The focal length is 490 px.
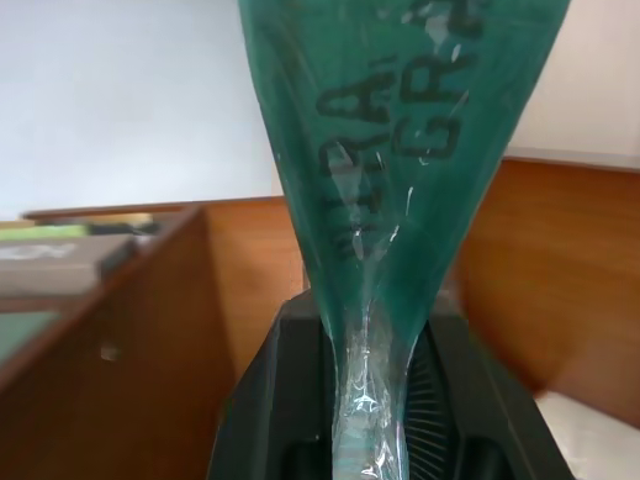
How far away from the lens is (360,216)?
0.063 m

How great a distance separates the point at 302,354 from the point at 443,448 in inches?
0.90

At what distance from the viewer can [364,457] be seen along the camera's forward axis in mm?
84

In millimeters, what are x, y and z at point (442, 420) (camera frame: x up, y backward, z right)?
(-24, -64, 16)

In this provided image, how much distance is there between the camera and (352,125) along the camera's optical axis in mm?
60

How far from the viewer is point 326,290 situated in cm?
6.8

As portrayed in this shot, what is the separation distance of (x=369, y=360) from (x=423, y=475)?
0.019 metres

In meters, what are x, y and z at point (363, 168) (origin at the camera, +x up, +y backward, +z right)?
(0.009, -0.061, 0.005)

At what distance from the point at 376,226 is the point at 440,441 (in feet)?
0.099

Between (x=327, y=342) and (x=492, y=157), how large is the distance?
1.39 inches

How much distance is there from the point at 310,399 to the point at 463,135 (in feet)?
0.129

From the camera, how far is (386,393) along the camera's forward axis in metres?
0.076

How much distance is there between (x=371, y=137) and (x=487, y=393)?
37 millimetres

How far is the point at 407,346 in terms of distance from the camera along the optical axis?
0.072m

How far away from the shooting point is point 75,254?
0.239 metres

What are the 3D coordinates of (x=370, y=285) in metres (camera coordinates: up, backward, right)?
(-0.006, -0.067, 0.007)

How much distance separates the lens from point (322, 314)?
7.0 cm

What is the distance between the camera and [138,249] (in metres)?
0.256
